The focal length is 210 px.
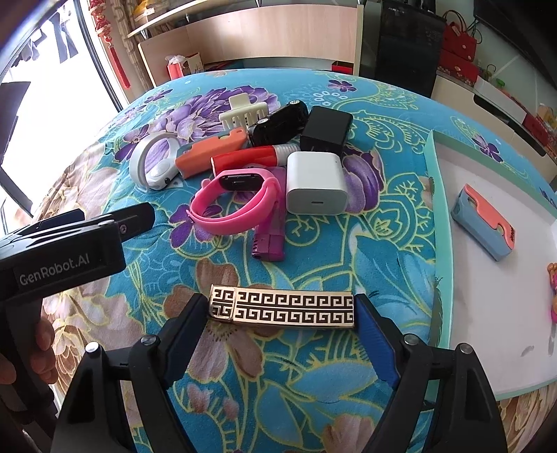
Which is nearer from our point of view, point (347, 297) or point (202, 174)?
point (347, 297)

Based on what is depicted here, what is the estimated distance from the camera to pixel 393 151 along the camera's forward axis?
0.589ft

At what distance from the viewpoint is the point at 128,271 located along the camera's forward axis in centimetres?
13.5

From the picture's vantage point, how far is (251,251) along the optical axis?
139 mm

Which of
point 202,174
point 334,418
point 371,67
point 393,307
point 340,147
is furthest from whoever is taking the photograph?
point 371,67

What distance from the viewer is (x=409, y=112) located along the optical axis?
0.208 metres

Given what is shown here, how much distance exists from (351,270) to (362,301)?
0.094 feet

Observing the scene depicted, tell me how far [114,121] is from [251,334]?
0.478 m

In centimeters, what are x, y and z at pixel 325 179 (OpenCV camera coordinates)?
(3.2, -3.9, 13.4)

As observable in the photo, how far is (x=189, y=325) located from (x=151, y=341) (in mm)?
21

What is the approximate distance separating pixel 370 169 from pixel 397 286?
4.13 inches

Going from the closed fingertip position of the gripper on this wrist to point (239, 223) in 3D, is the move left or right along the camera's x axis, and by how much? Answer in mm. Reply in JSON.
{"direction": "left", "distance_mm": 24}

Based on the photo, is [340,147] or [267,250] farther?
[340,147]

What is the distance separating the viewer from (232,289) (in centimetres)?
11.5

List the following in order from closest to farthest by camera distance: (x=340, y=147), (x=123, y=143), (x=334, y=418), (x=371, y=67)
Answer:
1. (x=334, y=418)
2. (x=340, y=147)
3. (x=123, y=143)
4. (x=371, y=67)

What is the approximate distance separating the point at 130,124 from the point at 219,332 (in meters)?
0.377

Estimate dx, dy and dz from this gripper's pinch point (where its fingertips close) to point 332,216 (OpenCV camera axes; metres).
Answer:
(0.039, -0.053, 0.021)

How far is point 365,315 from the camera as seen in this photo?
9.3cm

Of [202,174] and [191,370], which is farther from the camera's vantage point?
[202,174]

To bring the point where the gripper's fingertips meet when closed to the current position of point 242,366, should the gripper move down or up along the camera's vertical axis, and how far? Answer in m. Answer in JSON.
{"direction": "down", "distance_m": 0.034}

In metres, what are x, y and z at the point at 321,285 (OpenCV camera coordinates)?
(0.026, 0.027, 0.124)

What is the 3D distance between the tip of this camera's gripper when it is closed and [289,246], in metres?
0.034

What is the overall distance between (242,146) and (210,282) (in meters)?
0.116

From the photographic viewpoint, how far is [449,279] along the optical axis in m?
0.088

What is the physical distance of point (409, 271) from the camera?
121 mm

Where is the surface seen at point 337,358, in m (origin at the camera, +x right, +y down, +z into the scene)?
(0.033, 0.065, 0.101)

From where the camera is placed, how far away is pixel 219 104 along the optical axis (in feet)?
0.822
